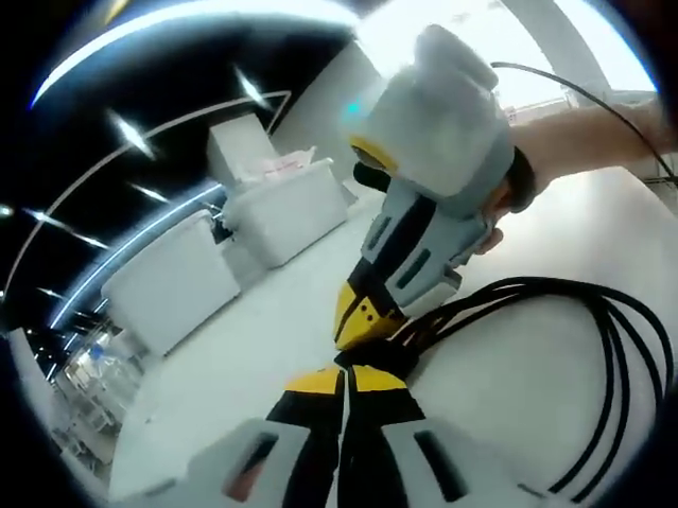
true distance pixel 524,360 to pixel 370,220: 0.576 m
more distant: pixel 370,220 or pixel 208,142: Pixel 208,142
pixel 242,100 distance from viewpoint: 2.325 m
